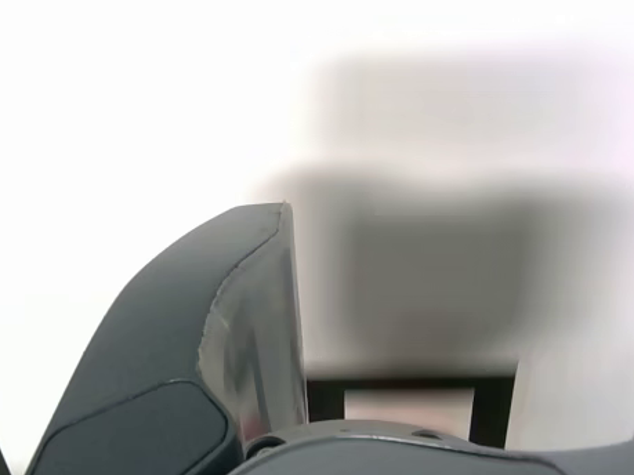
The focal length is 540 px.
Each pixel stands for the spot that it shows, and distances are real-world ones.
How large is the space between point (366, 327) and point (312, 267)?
39 mm

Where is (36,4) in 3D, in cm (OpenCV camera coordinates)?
(-10.0, -8.3, 18.8)

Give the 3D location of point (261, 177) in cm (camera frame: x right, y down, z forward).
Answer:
(-2.2, -2.4, 21.4)

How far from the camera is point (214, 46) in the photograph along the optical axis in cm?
19.4

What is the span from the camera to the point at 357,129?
0.205m

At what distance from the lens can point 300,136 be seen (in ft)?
0.678

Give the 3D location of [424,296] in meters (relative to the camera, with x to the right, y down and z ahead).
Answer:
(0.046, 0.025, 0.235)

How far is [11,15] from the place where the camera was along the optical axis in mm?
190

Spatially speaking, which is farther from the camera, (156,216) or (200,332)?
(156,216)

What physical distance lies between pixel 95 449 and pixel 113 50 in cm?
16.7

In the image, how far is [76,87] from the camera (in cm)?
20.0

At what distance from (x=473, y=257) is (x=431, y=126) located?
5.9 cm

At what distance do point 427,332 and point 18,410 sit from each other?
211mm

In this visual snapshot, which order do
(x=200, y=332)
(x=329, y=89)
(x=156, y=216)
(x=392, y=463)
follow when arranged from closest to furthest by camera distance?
(x=392, y=463) < (x=200, y=332) < (x=329, y=89) < (x=156, y=216)

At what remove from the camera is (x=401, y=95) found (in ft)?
0.657

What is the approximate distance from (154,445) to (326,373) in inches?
7.65

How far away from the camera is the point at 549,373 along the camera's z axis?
0.822 ft

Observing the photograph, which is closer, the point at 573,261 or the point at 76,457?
the point at 76,457

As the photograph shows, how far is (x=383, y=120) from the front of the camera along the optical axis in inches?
8.03

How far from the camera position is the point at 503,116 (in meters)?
0.203

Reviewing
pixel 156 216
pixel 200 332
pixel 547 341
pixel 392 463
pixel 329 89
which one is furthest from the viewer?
pixel 547 341

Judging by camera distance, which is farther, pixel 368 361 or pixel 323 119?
pixel 368 361

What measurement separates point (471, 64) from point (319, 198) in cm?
7.3
